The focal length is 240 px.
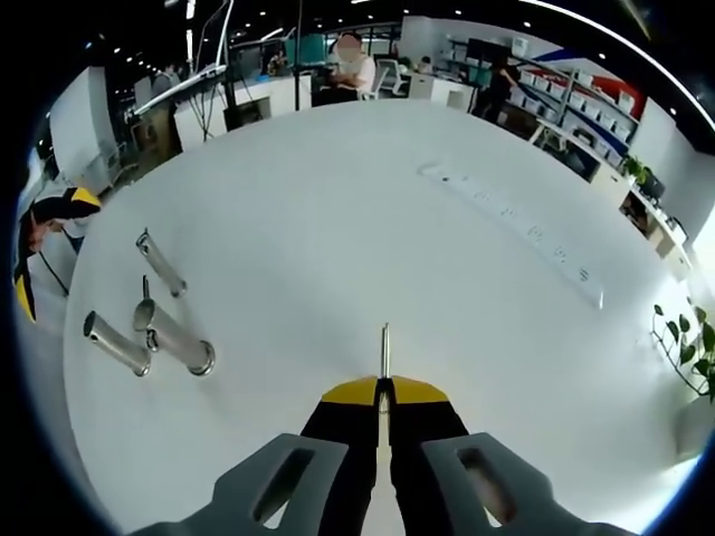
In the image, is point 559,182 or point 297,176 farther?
point 559,182

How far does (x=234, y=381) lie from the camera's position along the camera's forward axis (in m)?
0.122

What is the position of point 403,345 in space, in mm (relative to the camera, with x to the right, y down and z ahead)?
(21, 48, 150)

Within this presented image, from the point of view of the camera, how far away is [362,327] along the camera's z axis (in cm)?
15.6

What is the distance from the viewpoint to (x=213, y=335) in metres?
0.139

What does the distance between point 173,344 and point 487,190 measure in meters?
0.373

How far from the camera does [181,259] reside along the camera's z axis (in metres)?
0.178

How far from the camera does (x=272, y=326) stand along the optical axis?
15.0cm

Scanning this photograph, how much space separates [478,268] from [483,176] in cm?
20.5

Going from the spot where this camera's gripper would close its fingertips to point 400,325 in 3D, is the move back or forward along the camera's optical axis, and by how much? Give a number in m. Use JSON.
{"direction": "forward", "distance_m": 0.034}

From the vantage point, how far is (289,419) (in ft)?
0.372

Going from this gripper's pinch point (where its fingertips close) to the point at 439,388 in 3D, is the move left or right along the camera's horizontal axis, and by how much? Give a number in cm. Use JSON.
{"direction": "right", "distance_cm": 3.9}

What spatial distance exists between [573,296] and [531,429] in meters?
0.157

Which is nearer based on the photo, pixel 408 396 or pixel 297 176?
pixel 408 396

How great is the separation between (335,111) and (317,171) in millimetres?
363

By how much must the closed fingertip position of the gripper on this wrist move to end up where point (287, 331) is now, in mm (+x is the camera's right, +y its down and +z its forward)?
(-60, -22, 24)

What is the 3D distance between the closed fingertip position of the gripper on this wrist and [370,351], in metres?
0.024

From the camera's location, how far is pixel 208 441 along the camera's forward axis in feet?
0.302

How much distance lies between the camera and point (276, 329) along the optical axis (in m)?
0.149

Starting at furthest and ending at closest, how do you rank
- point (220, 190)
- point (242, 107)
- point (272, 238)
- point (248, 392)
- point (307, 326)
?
1. point (242, 107)
2. point (220, 190)
3. point (272, 238)
4. point (307, 326)
5. point (248, 392)

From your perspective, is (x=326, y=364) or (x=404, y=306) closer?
(x=326, y=364)

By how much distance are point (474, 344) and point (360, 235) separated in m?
0.133

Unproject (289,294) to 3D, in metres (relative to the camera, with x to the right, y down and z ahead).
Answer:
(-0.060, 0.016, 0.167)

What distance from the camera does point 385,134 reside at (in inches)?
15.46

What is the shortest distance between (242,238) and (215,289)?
60 millimetres

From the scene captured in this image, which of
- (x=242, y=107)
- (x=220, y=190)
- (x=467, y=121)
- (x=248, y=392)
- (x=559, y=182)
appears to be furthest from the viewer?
(x=242, y=107)

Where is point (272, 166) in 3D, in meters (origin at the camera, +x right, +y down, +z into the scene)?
(-0.140, -0.149, 0.289)
